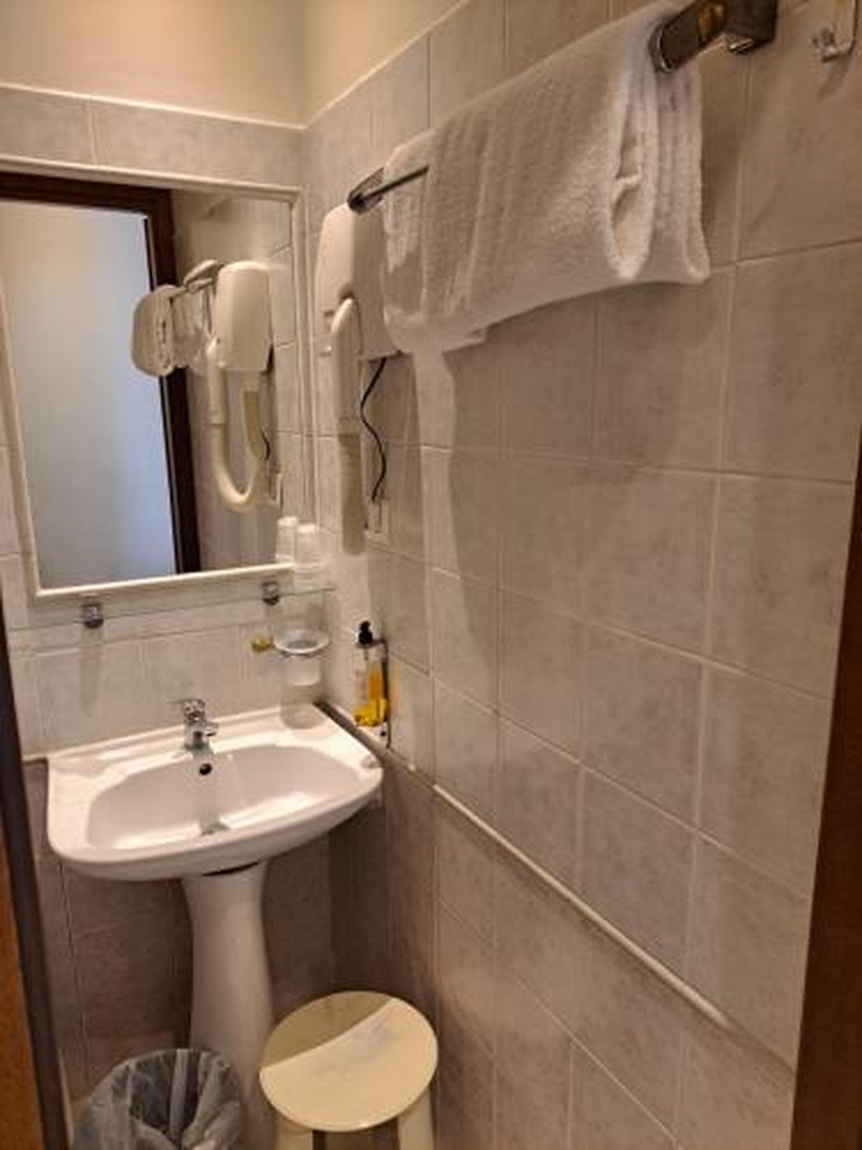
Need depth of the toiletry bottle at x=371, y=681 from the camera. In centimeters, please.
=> 171
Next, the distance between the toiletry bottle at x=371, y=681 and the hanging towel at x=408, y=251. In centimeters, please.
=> 70
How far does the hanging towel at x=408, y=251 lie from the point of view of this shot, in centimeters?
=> 132
